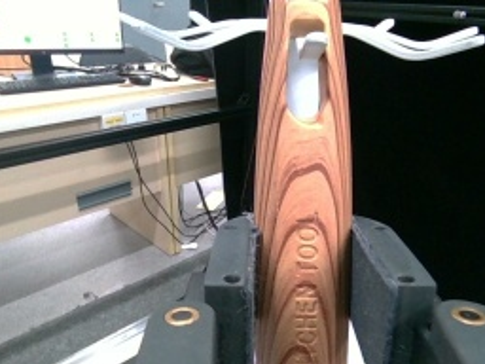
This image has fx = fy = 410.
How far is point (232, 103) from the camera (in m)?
1.411
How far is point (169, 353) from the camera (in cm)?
6.1
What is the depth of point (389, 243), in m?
0.092
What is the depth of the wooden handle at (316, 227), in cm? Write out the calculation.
Physical size: about 2.2 cm
Edges: (258, 227), (349, 227)
Size in pixels = 349 - 258 = 91 px
Depth = focal length * physical size / size in pixels = 410 * 2.2 / 91 = 9.9 cm
